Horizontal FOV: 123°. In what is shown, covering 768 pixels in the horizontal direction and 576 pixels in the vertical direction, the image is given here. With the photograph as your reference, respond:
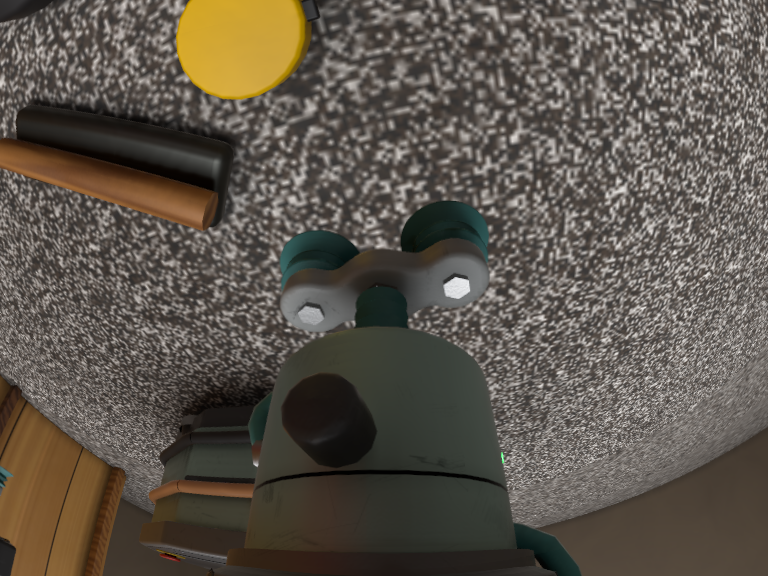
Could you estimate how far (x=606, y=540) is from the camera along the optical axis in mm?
1269

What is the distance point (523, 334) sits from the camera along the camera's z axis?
0.432 metres

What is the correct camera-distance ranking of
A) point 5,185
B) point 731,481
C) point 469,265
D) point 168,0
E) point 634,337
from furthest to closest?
point 731,481
point 634,337
point 5,185
point 168,0
point 469,265

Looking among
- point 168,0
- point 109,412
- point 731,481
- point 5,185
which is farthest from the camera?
point 731,481

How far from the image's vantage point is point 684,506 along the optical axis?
3.955ft

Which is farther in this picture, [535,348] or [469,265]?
[535,348]

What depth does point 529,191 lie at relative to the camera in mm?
305

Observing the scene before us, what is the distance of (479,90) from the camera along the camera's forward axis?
0.810 ft

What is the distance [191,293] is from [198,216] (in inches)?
6.79

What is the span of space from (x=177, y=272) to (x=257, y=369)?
179mm

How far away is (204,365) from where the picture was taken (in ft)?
1.505

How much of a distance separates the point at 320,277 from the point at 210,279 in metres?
0.299

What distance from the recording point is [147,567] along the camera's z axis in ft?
3.610

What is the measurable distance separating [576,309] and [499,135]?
0.253m

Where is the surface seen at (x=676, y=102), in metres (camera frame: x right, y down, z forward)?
(0.285, -0.181, 0.234)

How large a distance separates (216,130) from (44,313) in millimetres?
456

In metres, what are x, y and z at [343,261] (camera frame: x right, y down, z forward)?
(-0.014, -0.009, 0.126)

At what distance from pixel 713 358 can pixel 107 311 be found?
1.102m

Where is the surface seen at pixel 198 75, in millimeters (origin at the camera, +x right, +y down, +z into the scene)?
(-129, -148, 196)

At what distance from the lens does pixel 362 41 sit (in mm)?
221

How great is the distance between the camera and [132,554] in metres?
1.059

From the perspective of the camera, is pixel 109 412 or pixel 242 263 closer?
pixel 242 263

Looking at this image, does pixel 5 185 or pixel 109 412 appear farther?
pixel 109 412
